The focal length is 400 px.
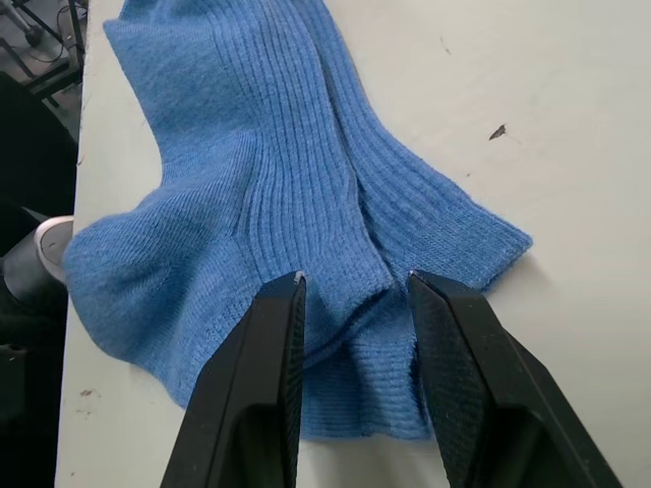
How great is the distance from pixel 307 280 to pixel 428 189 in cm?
4.1

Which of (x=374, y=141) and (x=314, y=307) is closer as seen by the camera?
(x=314, y=307)

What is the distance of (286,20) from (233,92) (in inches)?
1.35

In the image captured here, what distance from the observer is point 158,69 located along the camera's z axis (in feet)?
0.490

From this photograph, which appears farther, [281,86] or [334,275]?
[281,86]

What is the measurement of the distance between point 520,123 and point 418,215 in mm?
48

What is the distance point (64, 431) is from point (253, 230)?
88 millimetres

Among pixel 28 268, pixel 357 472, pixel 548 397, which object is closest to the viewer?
pixel 548 397

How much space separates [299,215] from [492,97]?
0.244ft

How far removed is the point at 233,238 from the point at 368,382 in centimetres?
5.7

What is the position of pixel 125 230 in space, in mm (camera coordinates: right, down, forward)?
(-57, -3, 112)

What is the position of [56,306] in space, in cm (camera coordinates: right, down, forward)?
(-20.9, 5.0, 30.4)

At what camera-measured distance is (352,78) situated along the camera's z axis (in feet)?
0.458

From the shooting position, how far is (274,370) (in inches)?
2.46

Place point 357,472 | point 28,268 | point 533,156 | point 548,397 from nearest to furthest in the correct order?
point 548,397, point 357,472, point 533,156, point 28,268

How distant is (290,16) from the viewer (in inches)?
5.81

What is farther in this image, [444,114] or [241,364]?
[444,114]

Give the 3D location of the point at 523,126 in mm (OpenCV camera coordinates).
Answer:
(61, -36, 121)

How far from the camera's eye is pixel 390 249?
0.108m

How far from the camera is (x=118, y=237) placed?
11.1 centimetres

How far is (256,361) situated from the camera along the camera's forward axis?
6.4 centimetres

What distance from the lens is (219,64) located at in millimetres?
142

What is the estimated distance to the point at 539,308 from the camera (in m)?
0.096
